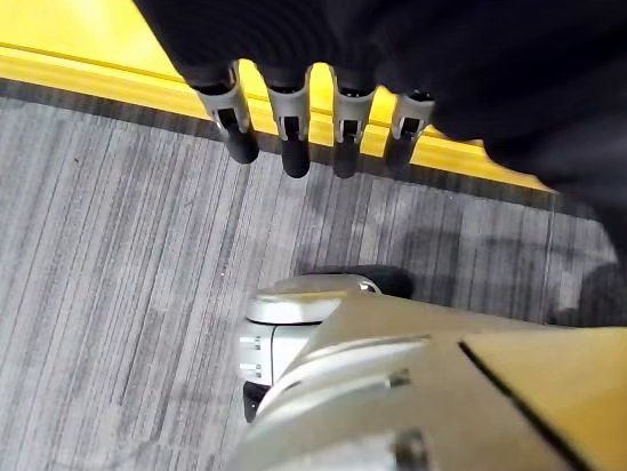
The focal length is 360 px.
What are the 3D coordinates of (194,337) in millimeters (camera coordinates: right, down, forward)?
(-182, 158, 548)

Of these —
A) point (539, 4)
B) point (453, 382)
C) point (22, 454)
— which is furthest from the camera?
point (22, 454)

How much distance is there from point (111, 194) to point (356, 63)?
598 millimetres

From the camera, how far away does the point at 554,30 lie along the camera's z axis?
66 millimetres

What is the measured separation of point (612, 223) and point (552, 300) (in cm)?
53.5

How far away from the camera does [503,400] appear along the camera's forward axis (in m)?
0.088

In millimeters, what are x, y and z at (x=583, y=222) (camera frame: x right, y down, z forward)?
(424, -20, 559)

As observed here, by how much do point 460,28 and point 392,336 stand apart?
4.63 inches

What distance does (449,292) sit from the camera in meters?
0.547

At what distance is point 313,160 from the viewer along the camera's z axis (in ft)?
1.883

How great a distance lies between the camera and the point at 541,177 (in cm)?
10.3

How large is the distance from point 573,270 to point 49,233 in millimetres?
825

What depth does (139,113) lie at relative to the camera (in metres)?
0.594

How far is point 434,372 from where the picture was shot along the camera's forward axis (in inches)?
4.36

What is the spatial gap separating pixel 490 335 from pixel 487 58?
99 millimetres

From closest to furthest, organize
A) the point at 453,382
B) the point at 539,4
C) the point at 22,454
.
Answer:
the point at 539,4, the point at 453,382, the point at 22,454

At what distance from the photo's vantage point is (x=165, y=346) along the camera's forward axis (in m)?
0.548

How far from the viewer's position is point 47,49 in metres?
0.383

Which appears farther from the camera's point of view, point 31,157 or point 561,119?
point 31,157

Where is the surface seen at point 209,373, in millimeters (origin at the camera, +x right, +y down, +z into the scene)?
(-158, 210, 542)

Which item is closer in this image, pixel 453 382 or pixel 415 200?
pixel 453 382

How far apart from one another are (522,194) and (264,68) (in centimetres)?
58.6
